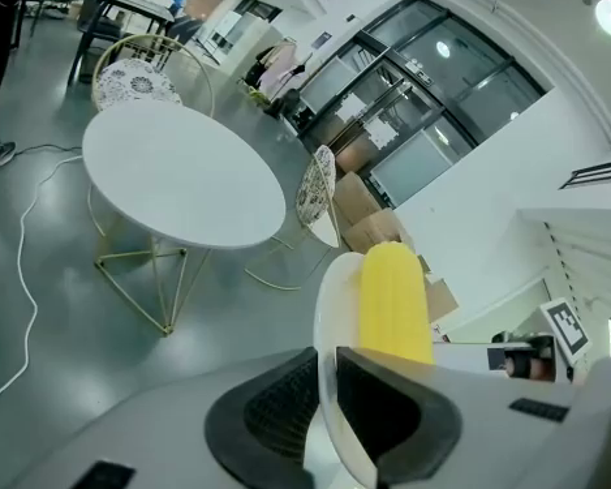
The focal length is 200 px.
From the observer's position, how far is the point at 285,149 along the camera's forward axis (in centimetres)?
317.8

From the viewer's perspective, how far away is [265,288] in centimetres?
118.5

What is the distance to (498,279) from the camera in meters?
2.270

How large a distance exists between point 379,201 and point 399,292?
12.095 feet

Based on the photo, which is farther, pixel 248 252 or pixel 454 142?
pixel 454 142

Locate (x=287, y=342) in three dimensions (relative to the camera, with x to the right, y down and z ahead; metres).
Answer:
(-0.111, 0.557, 1.053)

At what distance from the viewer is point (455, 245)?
2602mm

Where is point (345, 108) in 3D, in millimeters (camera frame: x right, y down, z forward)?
(760, -2745, 3487)

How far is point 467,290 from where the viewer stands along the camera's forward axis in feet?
8.383

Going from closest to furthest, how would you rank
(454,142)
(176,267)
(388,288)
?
(388,288) → (176,267) → (454,142)

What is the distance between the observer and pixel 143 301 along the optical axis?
68.3cm

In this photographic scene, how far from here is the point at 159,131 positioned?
37.3 cm

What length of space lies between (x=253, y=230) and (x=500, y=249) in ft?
11.832

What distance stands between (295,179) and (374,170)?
5.547ft

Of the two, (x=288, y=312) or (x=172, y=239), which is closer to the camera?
(x=172, y=239)

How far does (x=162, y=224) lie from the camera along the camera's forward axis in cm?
26.2

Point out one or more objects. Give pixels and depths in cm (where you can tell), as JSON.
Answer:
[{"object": "plate", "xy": [331, 311]}, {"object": "corn", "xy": [395, 303], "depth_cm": 12.4}, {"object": "table", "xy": [181, 177], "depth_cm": 35.0}]

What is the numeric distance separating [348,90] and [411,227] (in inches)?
119.57
